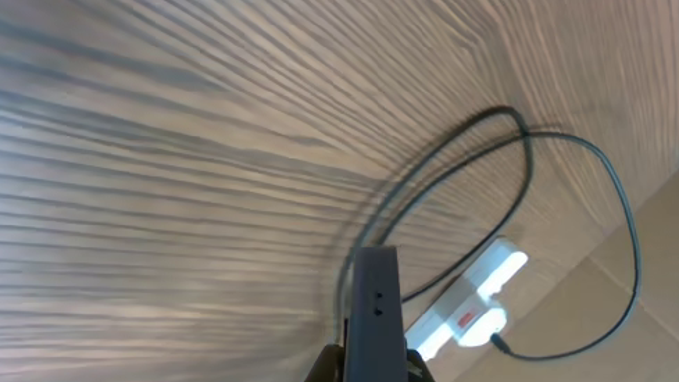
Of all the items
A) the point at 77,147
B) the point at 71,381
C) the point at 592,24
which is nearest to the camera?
the point at 77,147

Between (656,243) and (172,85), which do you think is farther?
(656,243)

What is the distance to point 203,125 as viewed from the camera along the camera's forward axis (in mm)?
188

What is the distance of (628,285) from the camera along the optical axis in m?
0.697

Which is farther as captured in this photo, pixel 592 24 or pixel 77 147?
pixel 592 24

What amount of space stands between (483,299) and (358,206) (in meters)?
0.225

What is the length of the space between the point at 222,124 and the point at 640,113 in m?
0.436

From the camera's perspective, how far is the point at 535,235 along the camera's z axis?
50.9 cm

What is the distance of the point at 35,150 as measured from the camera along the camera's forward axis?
0.527 ft

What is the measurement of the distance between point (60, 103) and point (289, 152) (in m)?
0.095

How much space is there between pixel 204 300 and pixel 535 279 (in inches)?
21.36

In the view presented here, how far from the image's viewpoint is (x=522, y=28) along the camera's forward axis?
25.2 cm

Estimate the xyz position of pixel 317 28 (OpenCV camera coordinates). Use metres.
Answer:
(-0.008, -0.065, 0.185)

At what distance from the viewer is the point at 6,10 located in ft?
0.435

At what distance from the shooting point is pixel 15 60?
0.141 meters

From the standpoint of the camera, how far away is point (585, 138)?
0.400 metres

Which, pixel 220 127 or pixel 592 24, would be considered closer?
pixel 220 127

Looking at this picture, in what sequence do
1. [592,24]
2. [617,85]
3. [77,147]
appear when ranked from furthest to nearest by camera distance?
[617,85], [592,24], [77,147]

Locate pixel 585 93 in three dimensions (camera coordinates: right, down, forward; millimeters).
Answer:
(195, -78, 344)

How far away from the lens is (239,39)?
0.172 metres

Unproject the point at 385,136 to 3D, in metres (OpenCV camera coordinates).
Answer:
(0.026, -0.030, 0.251)

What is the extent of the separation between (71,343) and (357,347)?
0.723 feet

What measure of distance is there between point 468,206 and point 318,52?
21.9 cm
